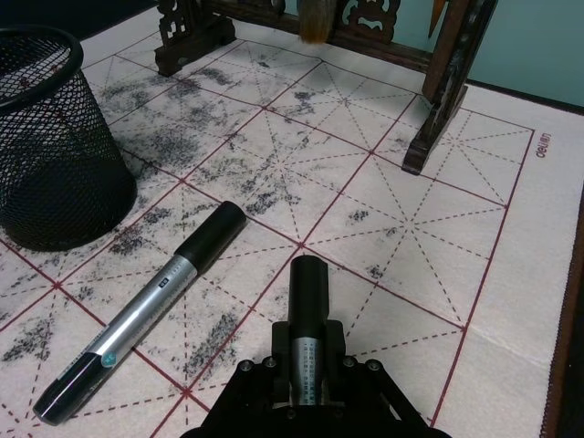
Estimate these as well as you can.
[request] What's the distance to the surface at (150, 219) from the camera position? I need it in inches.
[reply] 9.2 inches.
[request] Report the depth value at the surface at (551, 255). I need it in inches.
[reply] 8.4 inches.
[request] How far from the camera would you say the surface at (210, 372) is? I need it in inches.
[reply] 6.8 inches.
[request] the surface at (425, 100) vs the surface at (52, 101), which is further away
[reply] The surface at (425, 100).
